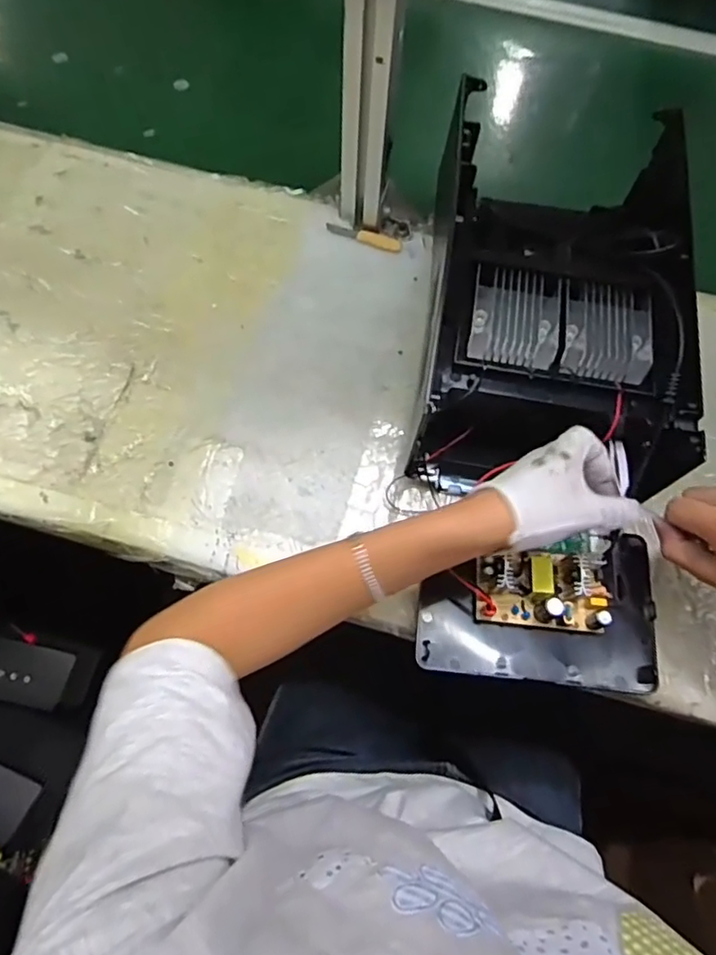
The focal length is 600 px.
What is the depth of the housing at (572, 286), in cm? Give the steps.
Opposite edges: (477, 77), (477, 477)
Physical size ≈ 35.1 cm
Size in pixels = 477 − 77 = 400 px
Depth = focal length × physical size ÷ size in pixels = 600 × 35.1 ÷ 400 = 52.6 cm
